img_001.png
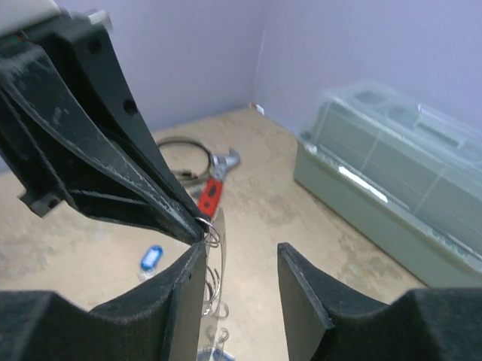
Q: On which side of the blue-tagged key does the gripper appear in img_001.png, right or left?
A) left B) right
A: B
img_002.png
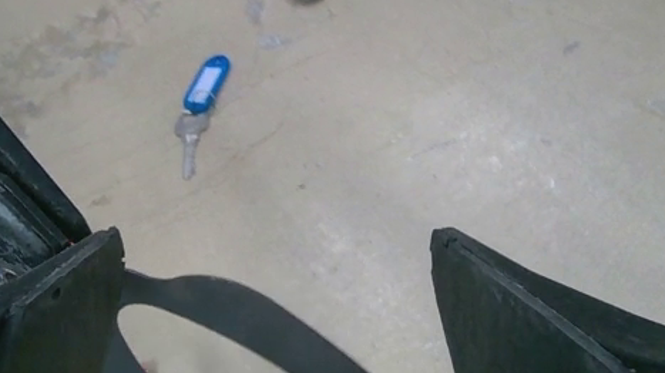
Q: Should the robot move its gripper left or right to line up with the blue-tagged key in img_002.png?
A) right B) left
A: B
